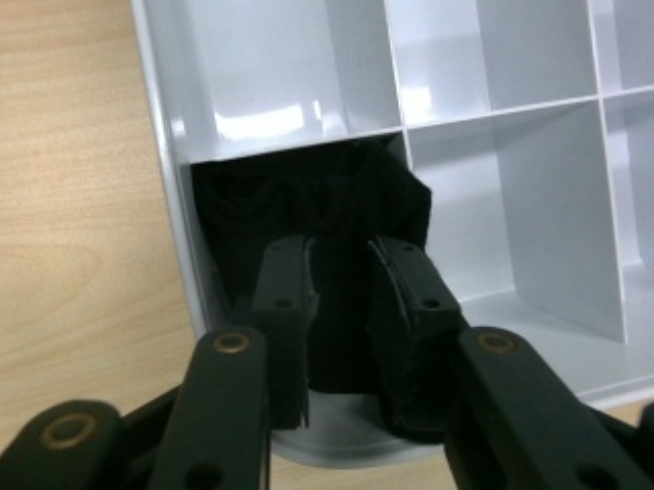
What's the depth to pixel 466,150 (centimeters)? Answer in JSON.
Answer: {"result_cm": 18.3}
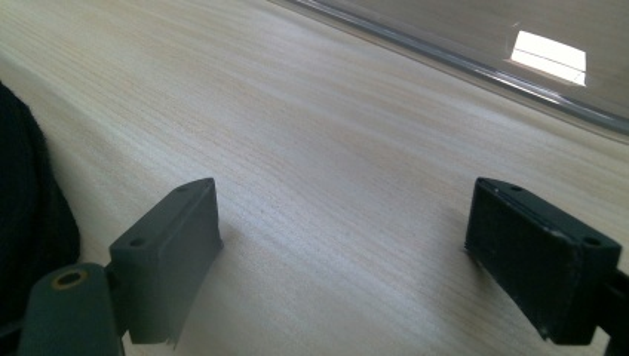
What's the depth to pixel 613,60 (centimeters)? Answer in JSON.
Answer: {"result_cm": 13.6}
